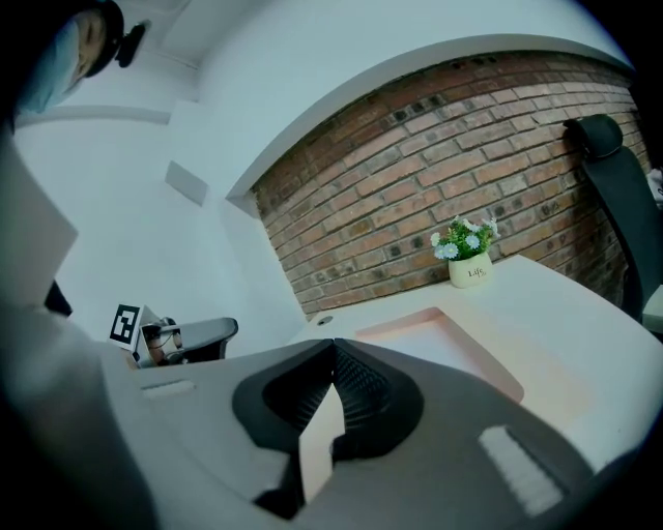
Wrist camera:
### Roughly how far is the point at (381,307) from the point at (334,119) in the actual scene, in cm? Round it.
70

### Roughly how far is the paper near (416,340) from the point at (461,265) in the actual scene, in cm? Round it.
23

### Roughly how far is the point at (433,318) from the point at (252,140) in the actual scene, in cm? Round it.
80

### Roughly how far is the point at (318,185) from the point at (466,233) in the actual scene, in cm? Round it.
51

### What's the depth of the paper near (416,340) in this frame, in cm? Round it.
28

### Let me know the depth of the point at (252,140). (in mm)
456

